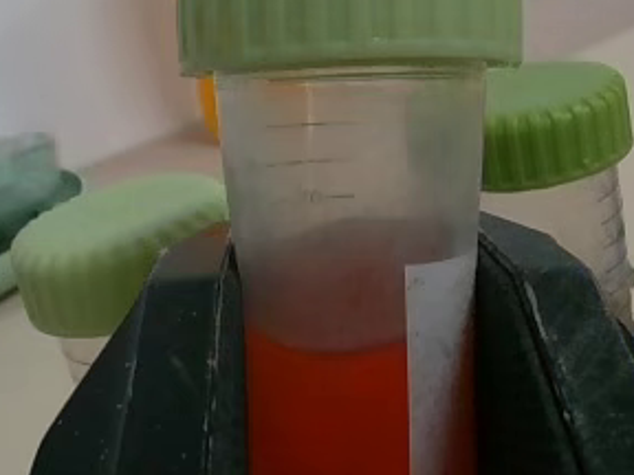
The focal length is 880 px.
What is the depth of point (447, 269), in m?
0.078
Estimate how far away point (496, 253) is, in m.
0.081
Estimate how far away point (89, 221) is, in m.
0.134
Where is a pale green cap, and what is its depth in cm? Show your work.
Location: (82, 260)
Endpoints: (30, 317), (176, 174)
Span in pixels = √((176 − 30)² + (317 − 174)²) = 204 px
Real span ≈ 3.1 cm
Distance from the camera = focal length × real span / span in pixels = 880 × 3.1 / 204 = 13.4 cm
